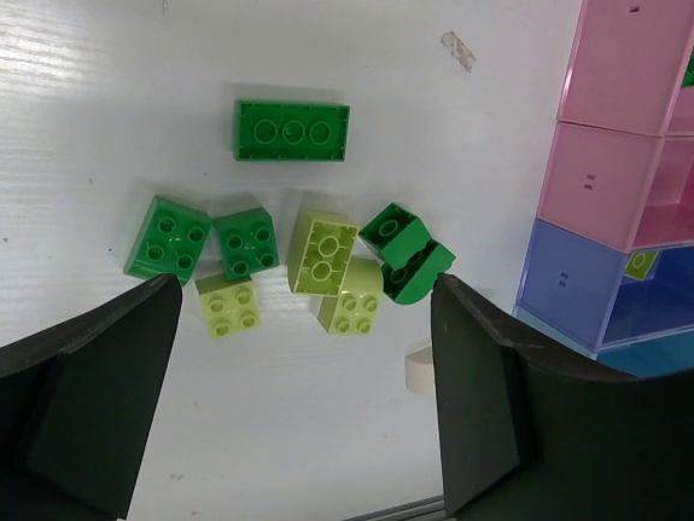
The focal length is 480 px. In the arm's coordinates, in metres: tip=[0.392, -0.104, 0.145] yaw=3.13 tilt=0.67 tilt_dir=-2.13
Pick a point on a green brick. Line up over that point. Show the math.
Green brick: pixel (274, 131)
Spot straight below the gripper: (207, 194)
Gap right in the picture ≈ 0.036 m
Gap up in the picture ≈ 0.034 m
Picture right, in the arm's axes = (cos(yaw), sin(yaw)) = (cos(3.13), sin(3.13)) = (-1.000, 0.012)
Picture up, in the arm's axes = (-sin(yaw), cos(yaw)) = (-0.012, -1.000)
Move = gap right × picture right + gap up × picture up = 0.036 × (-1.000, 0.012) + 0.034 × (-0.012, -1.000) = (-0.036, -0.034) m
Goal = tip + move = (0.392, -0.104) + (-0.036, -0.034) = (0.356, -0.138) m
Distance to move = √((-0.036)² + (-0.034)²) = 0.050 m
Lined up already (within 0.02 m)? 0.050 ≥ 0.02, so no
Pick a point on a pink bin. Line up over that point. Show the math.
Pink bin: pixel (617, 189)
Spot straight below the gripper: (207, 194)
Gap right in the picture ≈ 0.250 m
Gap up in the picture ≈ -0.003 m
Picture right, in the arm's axes = (cos(yaw), sin(yaw)) = (cos(3.13), sin(3.13)) = (-1.000, 0.012)
Picture up, in the arm's axes = (-sin(yaw), cos(yaw)) = (-0.012, -1.000)
Move = gap right × picture right + gap up × picture up = 0.250 × (-1.000, 0.012) + (-0.003) × (-0.012, -1.000) = (-0.250, 0.006) m
Goal = tip + move = (0.392, -0.104) + (-0.250, 0.006) = (0.142, -0.098) m
Distance to move = √((-0.250)² + 0.006²) = 0.250 m
Lined up already (within 0.02 m)? 0.250 ≥ 0.02, so no
